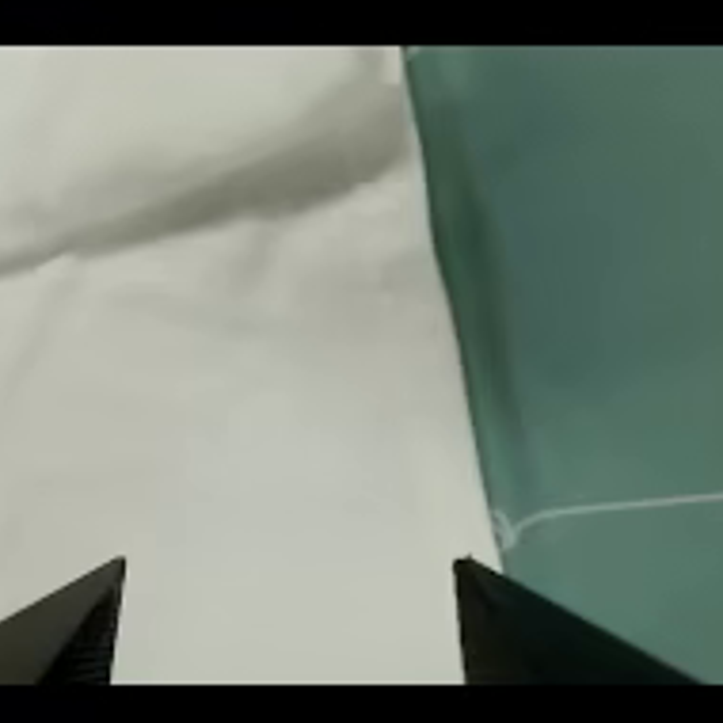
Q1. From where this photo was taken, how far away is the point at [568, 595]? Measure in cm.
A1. Approx. 22.4cm.

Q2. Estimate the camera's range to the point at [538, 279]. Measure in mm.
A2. Approx. 211mm.

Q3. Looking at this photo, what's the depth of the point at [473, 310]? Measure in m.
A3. Approx. 0.221m.

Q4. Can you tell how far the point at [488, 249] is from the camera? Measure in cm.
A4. Approx. 21.6cm.

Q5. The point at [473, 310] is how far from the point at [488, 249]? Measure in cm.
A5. Approx. 1.5cm.

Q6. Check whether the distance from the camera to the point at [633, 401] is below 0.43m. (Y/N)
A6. Y.

